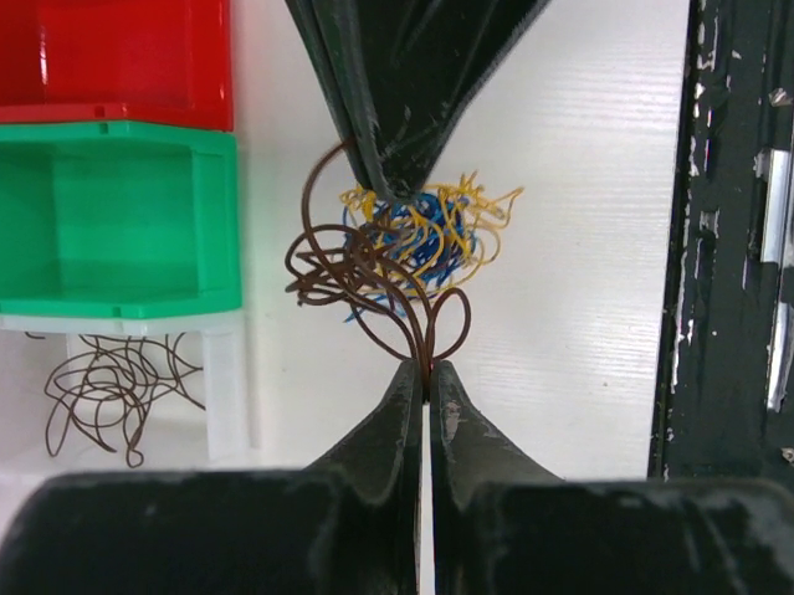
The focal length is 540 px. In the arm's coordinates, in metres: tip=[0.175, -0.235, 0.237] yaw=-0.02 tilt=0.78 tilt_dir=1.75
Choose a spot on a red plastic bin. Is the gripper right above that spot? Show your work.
Red plastic bin: pixel (32, 61)
Going straight down, the gripper lands at: (494, 285)
Offset right in the image ≈ -0.341 m
Offset up in the image ≈ 0.166 m
Image right, in the arm's axes = (cos(yaw), sin(yaw)) = (cos(-0.02), sin(-0.02)) = (1.000, -0.020)
Image up, in the arm's axes = (-sin(yaw), cos(yaw)) = (0.020, 1.000)
Move = offset right * image right + offset up * image up = -0.341 * (1.000, -0.020) + 0.166 * (0.020, 1.000) = (-0.338, 0.173) m
Goal = tip + move = (0.175, -0.235) + (-0.338, 0.173) = (-0.163, -0.062) m
Distance to move = sqrt((-0.338)^2 + 0.173^2) = 0.380 m
Lined up (within 0.02 m)? 0.380 >= 0.02, so no
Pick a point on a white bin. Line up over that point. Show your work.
White bin: pixel (194, 437)
Going straight down, the gripper lands at: (494, 285)
Offset right in the image ≈ -0.231 m
Offset up in the image ≈ -0.120 m
Image right, in the arm's axes = (cos(yaw), sin(yaw)) = (cos(-0.02), sin(-0.02)) = (1.000, -0.020)
Image up, in the arm's axes = (-sin(yaw), cos(yaw)) = (0.020, 1.000)
Move = offset right * image right + offset up * image up = -0.231 * (1.000, -0.020) + (-0.120) * (0.020, 1.000) = (-0.233, -0.115) m
Goal = tip + move = (0.175, -0.235) + (-0.233, -0.115) = (-0.058, -0.350) m
Distance to move = sqrt((-0.233)^2 + (-0.115)^2) = 0.260 m
Lined up before the move (within 0.02 m)? 0.260 >= 0.02, so no
